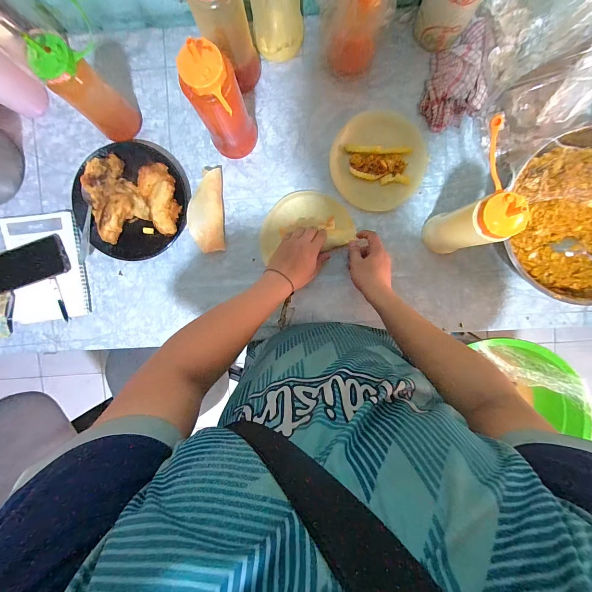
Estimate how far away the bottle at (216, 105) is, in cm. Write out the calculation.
Edges: (190, 37), (241, 159)
True span ≈ 21.3 cm
Apparent span = √((241 − 190)² + (159 − 37)²) = 132 px
Focal length ≈ 290 px
Depth = focal length × true span ÷ apparent span = 290 × 21.3 ÷ 132 = 46.8 cm
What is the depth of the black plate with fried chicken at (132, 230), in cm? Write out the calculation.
Edges: (134, 140), (133, 261)
True span ≈ 23.3 cm
Apparent span = √((134 − 133)² + (261 − 140)²) = 121 px
Depth = focal length × true span ÷ apparent span = 290 × 23.3 ÷ 121 = 55.8 cm
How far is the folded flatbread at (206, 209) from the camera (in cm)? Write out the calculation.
Edges: (205, 168), (207, 253)
True span ≈ 16.5 cm
Apparent span = √((207 − 205)² + (253 − 168)²) = 85 px
Depth = focal length × true span ÷ apparent span = 290 × 16.5 ÷ 85 = 56.3 cm
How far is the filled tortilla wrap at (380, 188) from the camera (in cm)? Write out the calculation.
Edges: (378, 110), (378, 213)
True span ≈ 19.8 cm
Apparent span = 213 − 110 = 103 px
Depth = focal length × true span ÷ apparent span = 290 × 19.8 ÷ 103 = 55.7 cm
